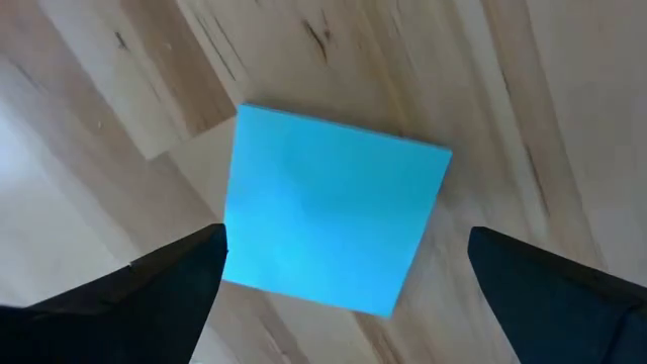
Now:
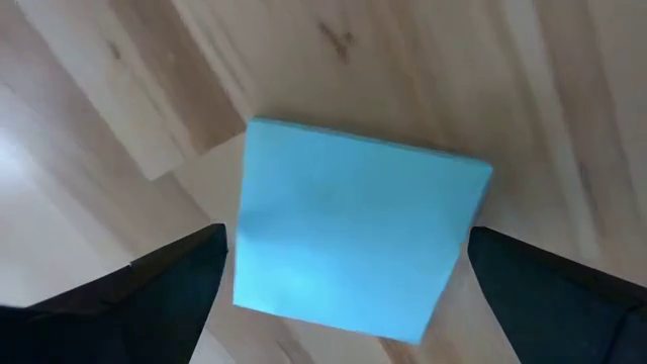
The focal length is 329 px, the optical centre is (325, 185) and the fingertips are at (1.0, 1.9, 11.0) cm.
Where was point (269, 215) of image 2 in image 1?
[255, 193]
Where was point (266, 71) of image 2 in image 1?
[255, 61]
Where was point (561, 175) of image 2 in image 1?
[511, 159]
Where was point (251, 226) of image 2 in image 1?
[241, 206]
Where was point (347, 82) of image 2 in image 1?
[326, 74]
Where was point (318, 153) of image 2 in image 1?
[300, 136]
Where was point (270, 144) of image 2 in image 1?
[259, 129]
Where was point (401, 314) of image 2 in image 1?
[372, 288]
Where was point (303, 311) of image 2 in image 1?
[285, 286]
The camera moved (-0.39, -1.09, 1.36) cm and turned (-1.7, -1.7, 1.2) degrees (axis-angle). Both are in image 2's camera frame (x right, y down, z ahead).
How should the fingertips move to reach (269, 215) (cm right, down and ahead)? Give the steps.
Same point in image 1: (255, 193)
Lens distortion: small
Without the rotation = (255, 193) rotated by (1.7, 1.7, -1.2) degrees = (265, 185)
Disparity in y = 185 - 215 = -30 px
Pixels from centre = 185 - 185 = 0 px
Depth = (focal length * move down - pixels from centre * move ahead) / disparity = (329 * (-1.09) - 0 * 1.36) / (-30) = (-358.61 - 0) / (-30) = -358.61 / (-30) = 12.0 cm
Right of the camera = (x - centre x) * depth / focal length = (269 - 325) * 12.0 / 329 = -2.0 cm
Down from the camera = (y - centre y) * depth / focal length = (215 - 185) * 12.0 / 329 = 1.1 cm
From the fingertips = (right, down, depth) - fingertips = (-2.0, 1.1, 12.0) - (1.0, 1.9, 11.0) = (-3.0, -0.8, 1.0) cm
Would the fingertips close on that exact spot? maybe
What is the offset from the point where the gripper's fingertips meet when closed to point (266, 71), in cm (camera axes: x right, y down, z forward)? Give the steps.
Same point in image 1: (255, 61)
Lens distortion: small
Without the rotation = (255, 61) rotated by (1.7, 1.7, -1.2) degrees = (262, 52)
Disparity in y = 52 - 71 = -19 px
Pixels from centre = 52 - 185 = -133 px
Depth = (focal length * move down - pixels from centre * move ahead) / disparity = (329 * (-1.09) - (-133) * 1.36) / (-19) = (-358.61 - (-180.88)) / (-19) = -177.73 / (-19) = 9.4 cm
Right of the camera = (x - centre x) * depth / focal length = (266 - 325) * 9.4 / 329 = -1.7 cm
Down from the camera = (y - centre y) * depth / focal length = (71 - 185) * 9.4 / 329 = -3.3 cm
From the fingertips = (right, down, depth) - fingertips = (-1.7, -3.3, 9.4) - (1.0, 1.9, 11.0) = (-2.7, -5.2, -1.6) cm
Would the fingertips close on that exact spot? no
